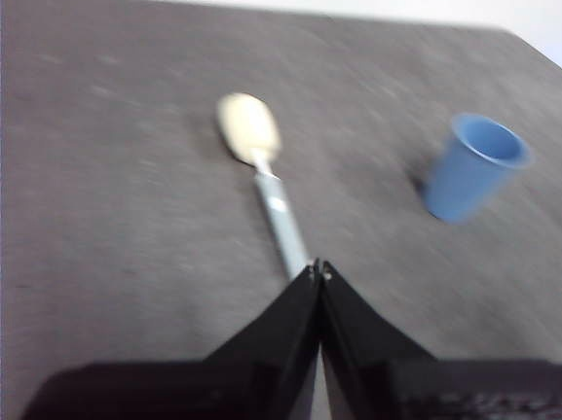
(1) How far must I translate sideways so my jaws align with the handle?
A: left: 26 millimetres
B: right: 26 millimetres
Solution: A: left: 26 millimetres
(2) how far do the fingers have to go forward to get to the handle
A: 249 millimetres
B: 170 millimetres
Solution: A: 249 millimetres
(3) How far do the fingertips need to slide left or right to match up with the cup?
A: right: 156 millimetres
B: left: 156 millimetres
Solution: A: right: 156 millimetres
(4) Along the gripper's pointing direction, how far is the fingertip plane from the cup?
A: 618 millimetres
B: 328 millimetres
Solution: B: 328 millimetres
